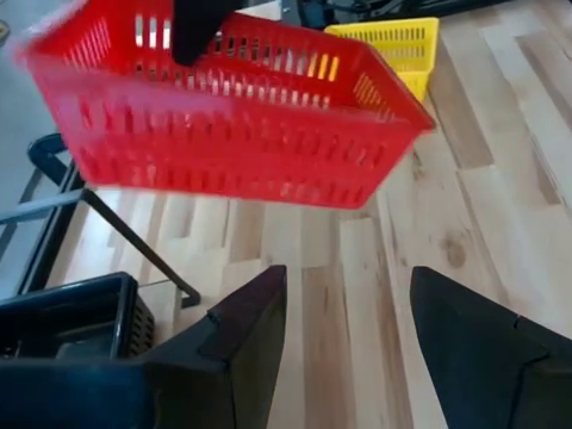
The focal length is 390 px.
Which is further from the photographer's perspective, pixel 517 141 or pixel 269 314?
pixel 517 141

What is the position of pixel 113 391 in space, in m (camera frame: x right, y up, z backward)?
(-0.015, -0.016, -0.035)

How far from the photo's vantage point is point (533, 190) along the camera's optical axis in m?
0.366

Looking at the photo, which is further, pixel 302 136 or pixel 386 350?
pixel 386 350

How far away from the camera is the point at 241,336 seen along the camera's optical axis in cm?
6.6

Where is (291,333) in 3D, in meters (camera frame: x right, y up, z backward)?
(0.006, -0.111, -0.361)

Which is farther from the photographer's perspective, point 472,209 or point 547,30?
point 547,30

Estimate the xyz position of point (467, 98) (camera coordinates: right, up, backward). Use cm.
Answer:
(22.7, 14.5, -46.3)

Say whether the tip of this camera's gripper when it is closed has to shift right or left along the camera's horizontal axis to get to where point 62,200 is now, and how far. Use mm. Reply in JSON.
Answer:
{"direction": "left", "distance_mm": 185}

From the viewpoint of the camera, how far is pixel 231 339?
65 millimetres

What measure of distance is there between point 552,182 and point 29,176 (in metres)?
2.557

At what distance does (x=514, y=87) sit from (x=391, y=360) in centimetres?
36.5

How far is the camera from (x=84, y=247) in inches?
19.96

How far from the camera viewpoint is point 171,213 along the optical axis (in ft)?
1.629

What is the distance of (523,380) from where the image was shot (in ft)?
0.181

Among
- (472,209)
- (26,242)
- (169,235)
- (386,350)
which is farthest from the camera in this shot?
(26,242)

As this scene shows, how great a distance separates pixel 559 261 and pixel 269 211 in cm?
29.6

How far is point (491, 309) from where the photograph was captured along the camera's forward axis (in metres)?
0.074

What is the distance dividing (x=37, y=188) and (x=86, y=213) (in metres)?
1.960

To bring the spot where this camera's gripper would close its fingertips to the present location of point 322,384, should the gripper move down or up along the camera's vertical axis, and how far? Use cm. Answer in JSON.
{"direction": "down", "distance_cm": 12.5}

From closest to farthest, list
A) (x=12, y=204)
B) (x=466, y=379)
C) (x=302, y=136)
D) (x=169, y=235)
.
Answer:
(x=466, y=379) → (x=302, y=136) → (x=169, y=235) → (x=12, y=204)

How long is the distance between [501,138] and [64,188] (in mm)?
581

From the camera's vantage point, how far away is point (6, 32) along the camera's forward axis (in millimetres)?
3669

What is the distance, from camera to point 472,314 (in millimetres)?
72

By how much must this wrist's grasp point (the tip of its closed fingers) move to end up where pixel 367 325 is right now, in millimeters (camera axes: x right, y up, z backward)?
(54, -80, -234)

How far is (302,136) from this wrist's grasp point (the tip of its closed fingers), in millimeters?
78

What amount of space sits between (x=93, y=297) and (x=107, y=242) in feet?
0.587
